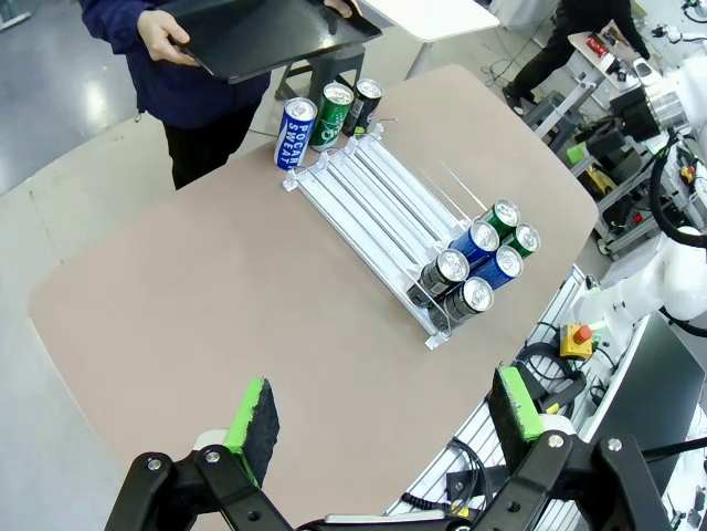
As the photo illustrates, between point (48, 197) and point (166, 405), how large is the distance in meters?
1.48

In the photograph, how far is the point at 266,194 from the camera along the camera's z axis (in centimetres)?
66.2

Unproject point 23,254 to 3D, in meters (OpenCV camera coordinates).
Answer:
(-1.350, -0.064, 1.244)

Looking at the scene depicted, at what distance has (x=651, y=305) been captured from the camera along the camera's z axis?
750 millimetres

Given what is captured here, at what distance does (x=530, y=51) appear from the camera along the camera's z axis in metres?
3.13

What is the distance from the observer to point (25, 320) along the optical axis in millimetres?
1161

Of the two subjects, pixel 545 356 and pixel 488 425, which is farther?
pixel 545 356

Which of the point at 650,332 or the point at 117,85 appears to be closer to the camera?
the point at 650,332

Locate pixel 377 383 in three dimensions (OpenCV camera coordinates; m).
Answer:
(0.038, 0.171, 0.591)

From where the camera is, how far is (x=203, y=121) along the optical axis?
834 mm

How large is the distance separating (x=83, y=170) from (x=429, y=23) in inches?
60.51

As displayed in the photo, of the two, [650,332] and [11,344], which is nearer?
[650,332]

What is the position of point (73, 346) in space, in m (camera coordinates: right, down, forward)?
(-0.403, 0.110, 0.472)

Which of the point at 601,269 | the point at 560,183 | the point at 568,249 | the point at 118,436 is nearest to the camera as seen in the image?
the point at 118,436

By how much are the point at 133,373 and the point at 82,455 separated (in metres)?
0.99

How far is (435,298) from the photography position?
60.9 centimetres

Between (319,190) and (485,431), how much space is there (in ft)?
1.94

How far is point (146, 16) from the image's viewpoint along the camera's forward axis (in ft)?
1.59

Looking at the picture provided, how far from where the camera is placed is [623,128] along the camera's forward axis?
48.2cm

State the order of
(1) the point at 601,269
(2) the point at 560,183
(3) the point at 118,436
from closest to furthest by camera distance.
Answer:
(3) the point at 118,436
(2) the point at 560,183
(1) the point at 601,269

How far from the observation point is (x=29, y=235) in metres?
1.28

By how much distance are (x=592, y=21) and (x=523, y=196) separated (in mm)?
1785

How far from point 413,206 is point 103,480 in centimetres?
133.3
